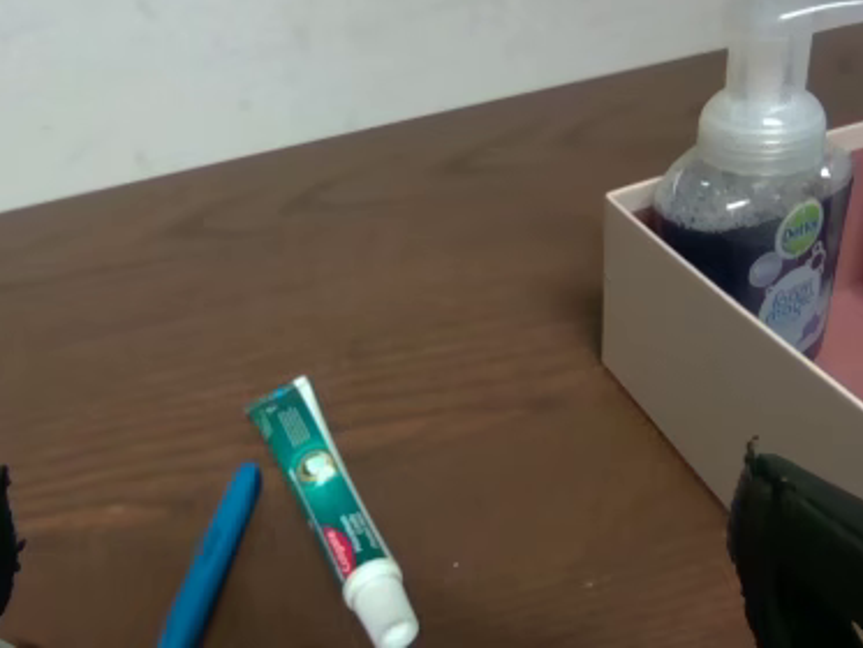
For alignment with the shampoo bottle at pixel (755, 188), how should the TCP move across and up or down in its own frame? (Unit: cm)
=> 14.1 cm right / 3.1 cm down.
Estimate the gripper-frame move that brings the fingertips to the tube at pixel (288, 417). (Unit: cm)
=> 3.1 cm left / 14.9 cm down / 19.4 cm forward.
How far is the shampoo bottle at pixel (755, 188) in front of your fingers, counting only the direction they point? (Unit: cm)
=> Roughly 17.5 cm.
